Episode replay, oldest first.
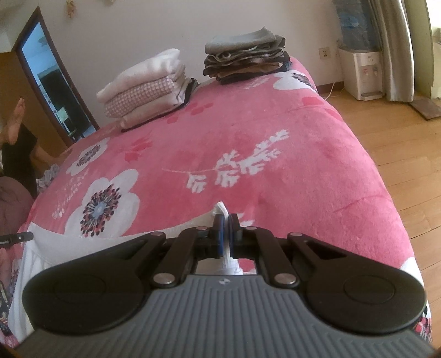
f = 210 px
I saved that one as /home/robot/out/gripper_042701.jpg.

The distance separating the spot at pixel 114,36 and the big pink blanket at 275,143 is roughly 69.6 in.
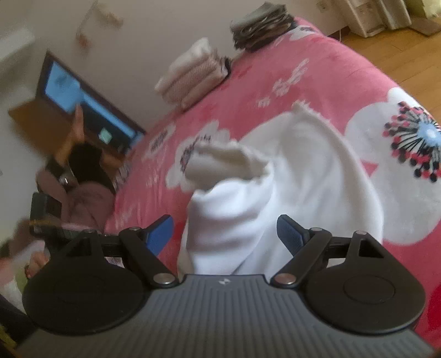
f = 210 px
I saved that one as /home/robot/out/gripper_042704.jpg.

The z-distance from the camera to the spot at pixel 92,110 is 89.4 in.
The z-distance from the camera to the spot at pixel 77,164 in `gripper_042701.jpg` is 26.7 in.
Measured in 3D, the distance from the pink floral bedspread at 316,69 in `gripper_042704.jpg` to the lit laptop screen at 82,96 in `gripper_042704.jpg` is 108.4 in.
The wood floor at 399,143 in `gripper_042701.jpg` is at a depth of 31.0 in.
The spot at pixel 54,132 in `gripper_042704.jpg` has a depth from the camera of 77.0 in.
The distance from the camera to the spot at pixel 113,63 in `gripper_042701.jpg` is 57.0 in.
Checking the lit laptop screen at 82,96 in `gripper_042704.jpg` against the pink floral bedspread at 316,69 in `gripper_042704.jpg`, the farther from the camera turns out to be the lit laptop screen.
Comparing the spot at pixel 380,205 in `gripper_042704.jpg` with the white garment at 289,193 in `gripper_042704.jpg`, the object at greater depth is the white garment at 289,193 in `gripper_042704.jpg`.
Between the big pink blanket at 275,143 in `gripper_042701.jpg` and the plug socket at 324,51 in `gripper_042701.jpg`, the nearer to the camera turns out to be the big pink blanket.
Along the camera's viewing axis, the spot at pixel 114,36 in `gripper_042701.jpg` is 50.4 in out.
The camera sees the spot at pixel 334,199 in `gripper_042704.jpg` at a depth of 7.9 in.
